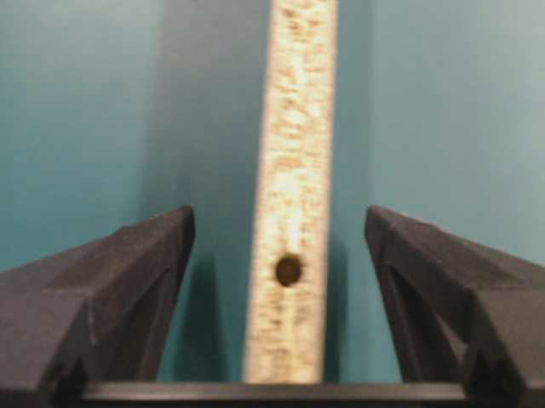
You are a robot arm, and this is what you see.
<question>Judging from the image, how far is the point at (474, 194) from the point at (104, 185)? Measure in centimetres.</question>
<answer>12.4 cm</answer>
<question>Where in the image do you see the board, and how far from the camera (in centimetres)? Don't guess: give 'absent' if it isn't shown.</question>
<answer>(295, 171), 12.6 cm</answer>
